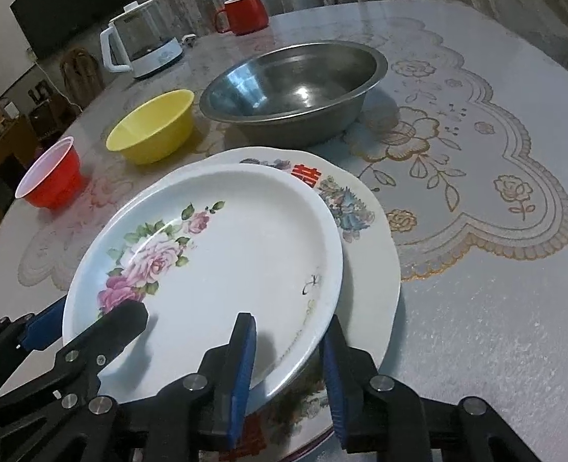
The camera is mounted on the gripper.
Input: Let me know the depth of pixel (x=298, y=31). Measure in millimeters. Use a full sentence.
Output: Pixel (x=298, y=31) appears at a camera distance of 521 millimeters.
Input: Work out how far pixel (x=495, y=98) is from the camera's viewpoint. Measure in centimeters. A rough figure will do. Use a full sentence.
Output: In camera coordinates, pixel (x=495, y=98) has a depth of 26 centimeters.
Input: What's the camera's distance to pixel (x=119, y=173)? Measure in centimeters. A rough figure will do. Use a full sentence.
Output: Measured from the camera, pixel (x=119, y=173) is 34 centimeters away.
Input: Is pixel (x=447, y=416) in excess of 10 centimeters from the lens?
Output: no
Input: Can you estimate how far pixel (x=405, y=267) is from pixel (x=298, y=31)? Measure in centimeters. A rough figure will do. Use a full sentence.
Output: The Euclidean distance from pixel (x=298, y=31) to pixel (x=405, y=267) measures 54 centimeters.
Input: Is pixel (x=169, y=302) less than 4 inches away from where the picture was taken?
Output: no
